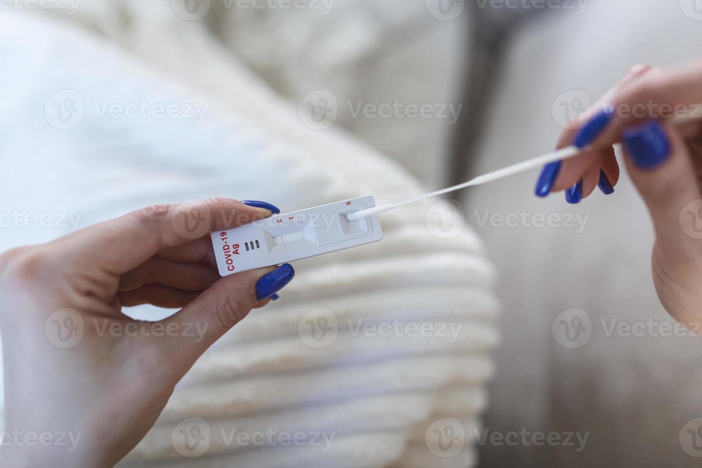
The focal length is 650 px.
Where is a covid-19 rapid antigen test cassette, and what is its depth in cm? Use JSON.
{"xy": [295, 236], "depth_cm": 28.1}
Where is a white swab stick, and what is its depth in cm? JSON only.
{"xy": [481, 179], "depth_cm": 25.7}
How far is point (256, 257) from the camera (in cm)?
28.0
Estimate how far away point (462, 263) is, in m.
0.34
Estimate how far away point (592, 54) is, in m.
0.39
